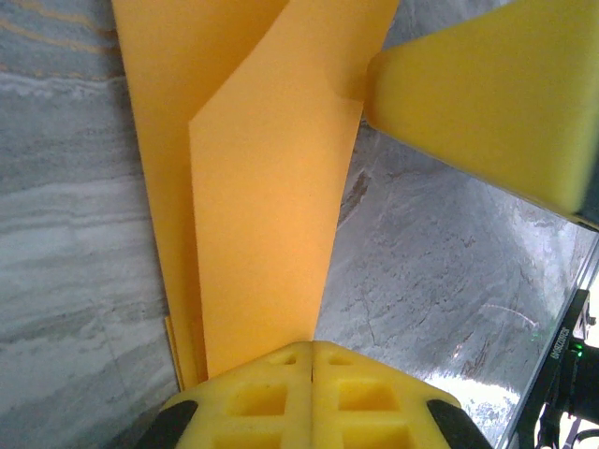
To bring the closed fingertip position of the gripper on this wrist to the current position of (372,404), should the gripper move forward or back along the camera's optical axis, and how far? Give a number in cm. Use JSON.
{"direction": "back", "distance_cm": 2.1}

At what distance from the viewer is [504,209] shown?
19.9 cm

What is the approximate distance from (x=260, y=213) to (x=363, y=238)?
44mm

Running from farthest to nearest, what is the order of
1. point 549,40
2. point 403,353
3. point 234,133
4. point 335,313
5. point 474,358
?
point 474,358 > point 403,353 > point 335,313 > point 234,133 > point 549,40

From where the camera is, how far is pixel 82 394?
2.41 inches

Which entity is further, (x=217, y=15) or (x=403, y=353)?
(x=403, y=353)

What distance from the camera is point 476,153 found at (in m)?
0.06

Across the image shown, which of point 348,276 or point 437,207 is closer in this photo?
point 348,276

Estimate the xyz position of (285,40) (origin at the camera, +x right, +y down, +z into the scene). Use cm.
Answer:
(-0.4, -3.9, 7.7)

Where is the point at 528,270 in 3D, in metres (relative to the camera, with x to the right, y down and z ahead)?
(0.150, 0.031, 0.244)

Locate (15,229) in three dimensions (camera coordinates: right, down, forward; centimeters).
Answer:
(-4.2, 0.1, 5.3)

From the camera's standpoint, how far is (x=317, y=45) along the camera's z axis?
81mm

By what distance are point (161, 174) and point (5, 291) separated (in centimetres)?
2.9

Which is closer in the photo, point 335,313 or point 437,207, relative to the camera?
point 335,313

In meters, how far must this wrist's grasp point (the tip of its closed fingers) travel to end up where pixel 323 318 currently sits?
0.01

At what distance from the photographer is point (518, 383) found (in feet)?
0.82

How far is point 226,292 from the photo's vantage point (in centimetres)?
7.5

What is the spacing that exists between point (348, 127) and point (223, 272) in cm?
4.7

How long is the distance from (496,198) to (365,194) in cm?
11.4

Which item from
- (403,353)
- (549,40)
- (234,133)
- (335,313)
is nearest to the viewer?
(549,40)

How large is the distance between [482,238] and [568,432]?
0.24 meters

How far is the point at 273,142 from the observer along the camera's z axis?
0.258 feet

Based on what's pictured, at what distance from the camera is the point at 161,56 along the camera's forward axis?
6.3 cm

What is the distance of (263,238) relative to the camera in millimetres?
80

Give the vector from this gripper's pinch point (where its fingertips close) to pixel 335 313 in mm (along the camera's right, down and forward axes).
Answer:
(8, -9, 13)

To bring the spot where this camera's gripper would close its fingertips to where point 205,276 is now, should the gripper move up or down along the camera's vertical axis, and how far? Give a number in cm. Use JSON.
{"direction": "up", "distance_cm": 2.5}

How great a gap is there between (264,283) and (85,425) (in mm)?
40
